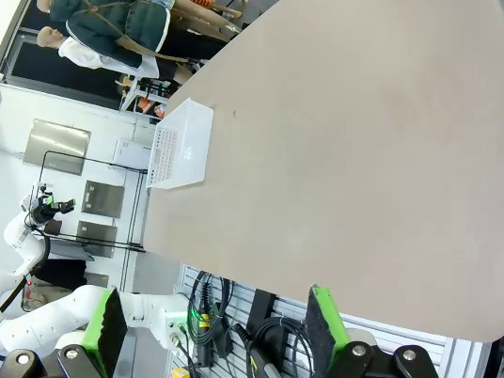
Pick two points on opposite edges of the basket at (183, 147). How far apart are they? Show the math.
Real span ≈ 24.0 cm
Edges: (174, 187), (186, 100)
Apparent span = √((186 - 174)² + (187 - 100)²) = 88 px
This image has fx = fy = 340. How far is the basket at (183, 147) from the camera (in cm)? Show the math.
Depth = focal length · real span / apparent span = 340 · 24.0 / 88 = 92.7 cm
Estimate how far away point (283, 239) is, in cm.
52.3
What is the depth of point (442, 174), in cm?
29.9
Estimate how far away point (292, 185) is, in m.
0.528
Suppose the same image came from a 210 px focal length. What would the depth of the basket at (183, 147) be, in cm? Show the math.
Depth = focal length · real span / apparent span = 210 · 24.0 / 88 = 57.3 cm
